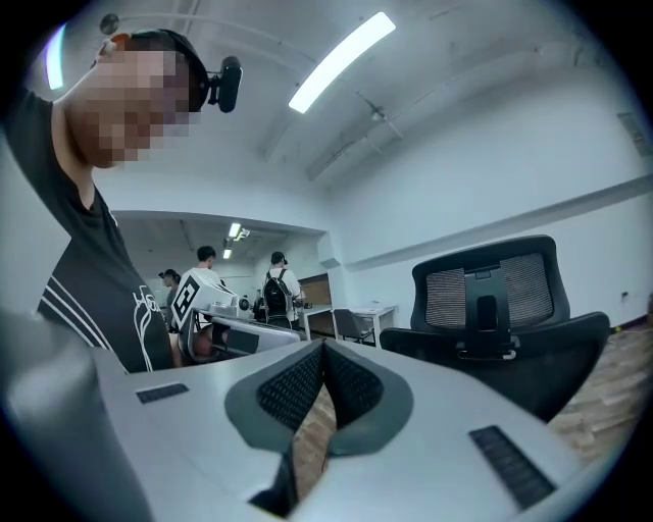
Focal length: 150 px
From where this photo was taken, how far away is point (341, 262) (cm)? 254.2 cm.
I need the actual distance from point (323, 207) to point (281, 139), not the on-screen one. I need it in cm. 128.7 cm.
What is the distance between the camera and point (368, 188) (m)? 2.118 m.
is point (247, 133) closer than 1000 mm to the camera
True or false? False.
